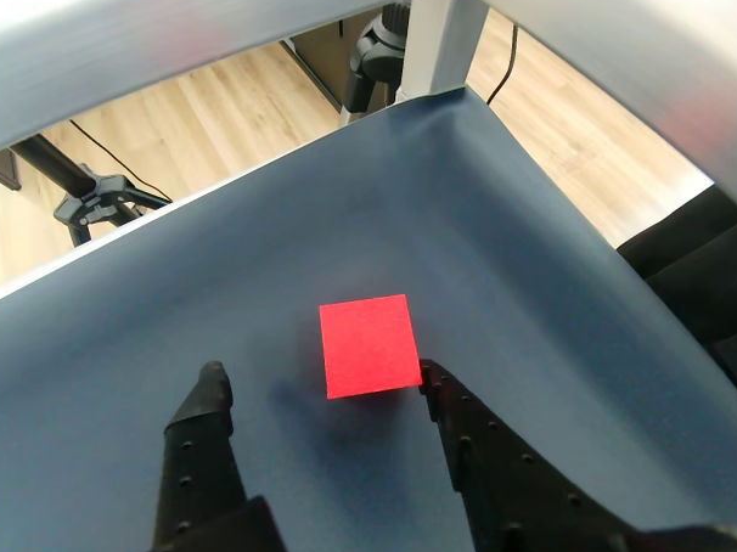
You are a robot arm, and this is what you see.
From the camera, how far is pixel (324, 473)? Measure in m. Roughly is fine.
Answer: 0.13 meters
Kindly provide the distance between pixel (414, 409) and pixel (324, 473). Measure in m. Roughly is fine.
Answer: 0.05 meters
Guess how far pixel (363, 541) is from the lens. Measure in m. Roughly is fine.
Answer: 0.13 meters
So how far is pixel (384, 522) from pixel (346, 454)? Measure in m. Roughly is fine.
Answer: 0.03 meters
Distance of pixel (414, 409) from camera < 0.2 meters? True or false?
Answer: true
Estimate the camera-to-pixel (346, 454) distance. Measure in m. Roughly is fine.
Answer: 0.14 meters
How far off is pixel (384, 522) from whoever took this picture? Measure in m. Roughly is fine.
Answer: 0.13 meters
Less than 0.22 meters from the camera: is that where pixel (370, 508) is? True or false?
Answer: true
